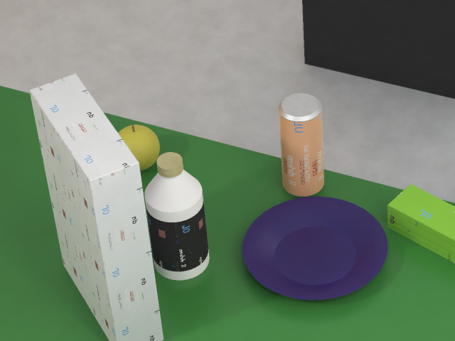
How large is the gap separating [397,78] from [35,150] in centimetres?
164.2

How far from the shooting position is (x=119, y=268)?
1.711 m

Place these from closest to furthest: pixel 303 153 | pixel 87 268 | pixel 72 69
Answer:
pixel 87 268 < pixel 303 153 < pixel 72 69

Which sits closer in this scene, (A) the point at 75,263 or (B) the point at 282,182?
(A) the point at 75,263

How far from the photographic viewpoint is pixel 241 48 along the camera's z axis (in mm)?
3738

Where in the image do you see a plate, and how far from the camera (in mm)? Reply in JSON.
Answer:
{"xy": [315, 248], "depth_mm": 1906}

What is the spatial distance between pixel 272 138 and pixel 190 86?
0.273 meters

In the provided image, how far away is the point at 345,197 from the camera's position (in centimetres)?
197.5

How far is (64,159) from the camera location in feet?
5.545

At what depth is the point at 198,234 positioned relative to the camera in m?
1.852

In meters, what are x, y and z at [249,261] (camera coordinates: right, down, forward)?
(0.027, 0.110, 1.877)

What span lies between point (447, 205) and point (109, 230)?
455 millimetres

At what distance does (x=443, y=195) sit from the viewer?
3.320m

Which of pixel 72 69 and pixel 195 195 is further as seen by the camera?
pixel 72 69

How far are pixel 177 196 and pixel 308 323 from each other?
213 millimetres

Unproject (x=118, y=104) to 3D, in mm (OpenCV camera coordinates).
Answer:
(-253, -154, 3615)

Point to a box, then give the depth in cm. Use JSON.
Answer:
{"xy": [98, 210], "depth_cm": 164.4}

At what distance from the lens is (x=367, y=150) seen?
3.439 meters

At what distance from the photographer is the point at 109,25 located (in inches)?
151.15
